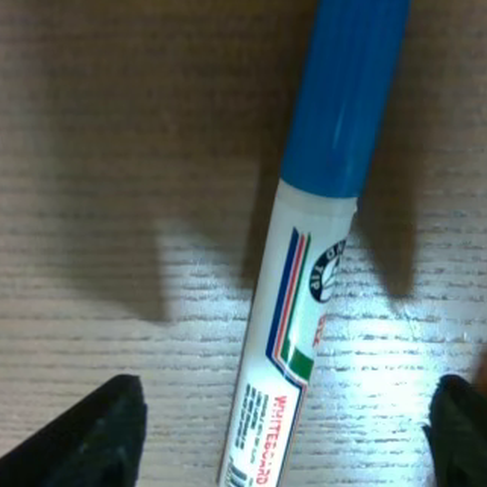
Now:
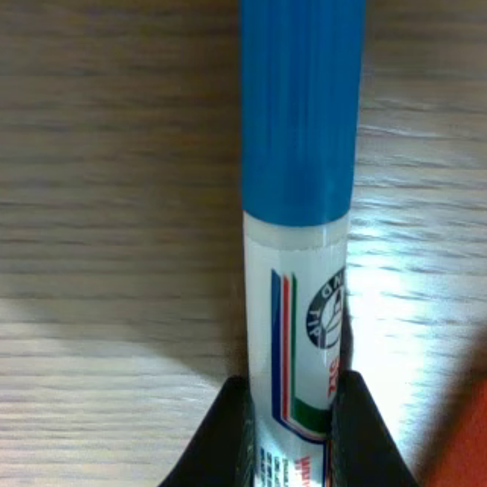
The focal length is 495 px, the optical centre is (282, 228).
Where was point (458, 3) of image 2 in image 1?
[444, 95]
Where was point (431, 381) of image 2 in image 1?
hidden
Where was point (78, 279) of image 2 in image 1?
[158, 304]
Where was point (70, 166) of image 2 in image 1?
[159, 216]
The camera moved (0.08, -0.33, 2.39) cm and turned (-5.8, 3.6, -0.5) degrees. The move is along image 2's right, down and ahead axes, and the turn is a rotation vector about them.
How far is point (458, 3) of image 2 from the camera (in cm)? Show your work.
Match in image 1: (444, 95)
Lens distortion: small
With the camera's turn undone = (444, 95) rotated by (5.8, -3.6, 0.5) degrees = (416, 44)
Parallax in x = 416 - 458 = -42 px
Pixels from centre = 416 - 282 = 134 px
Depth = (focal length * move right - pixels from centre * move ahead) / parallax = (495 * 0.08 - 134 * 2.39) / (-42) = (39.6 - 320.26) / (-42) = -280.66 / (-42) = 6.7 cm
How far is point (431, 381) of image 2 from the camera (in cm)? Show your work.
Match in image 1: hidden, so can't triangulate
Estimated depth ~ 10.1 cm
